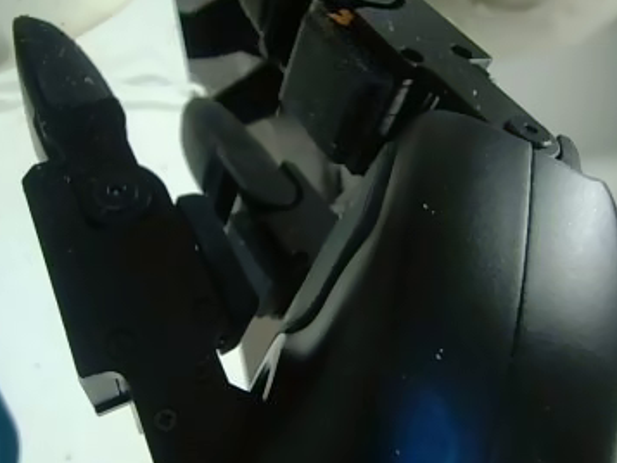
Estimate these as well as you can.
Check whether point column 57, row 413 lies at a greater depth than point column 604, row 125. No.
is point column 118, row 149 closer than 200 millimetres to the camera Yes.
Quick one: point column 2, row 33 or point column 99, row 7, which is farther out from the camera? Point column 99, row 7.
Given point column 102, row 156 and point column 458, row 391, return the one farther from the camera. Point column 102, row 156.
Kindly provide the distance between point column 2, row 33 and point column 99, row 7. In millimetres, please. Approx. 39 millimetres.
